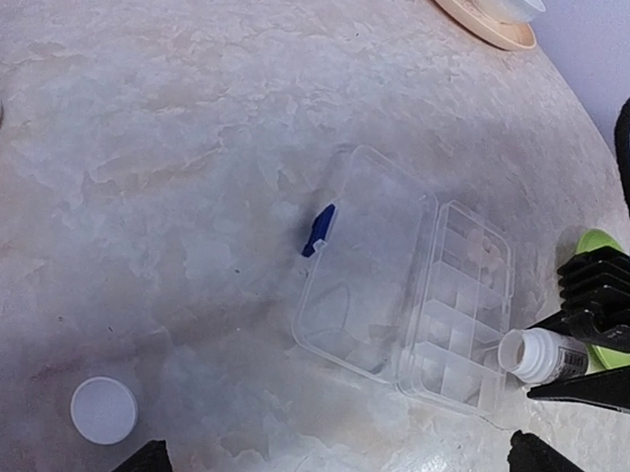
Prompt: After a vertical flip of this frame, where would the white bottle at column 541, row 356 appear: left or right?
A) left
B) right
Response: B

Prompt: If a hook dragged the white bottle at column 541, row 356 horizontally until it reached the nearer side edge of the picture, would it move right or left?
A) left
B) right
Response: B

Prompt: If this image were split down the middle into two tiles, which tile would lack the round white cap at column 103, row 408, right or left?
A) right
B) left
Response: A

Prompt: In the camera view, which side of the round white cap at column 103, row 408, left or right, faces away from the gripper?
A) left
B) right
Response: A

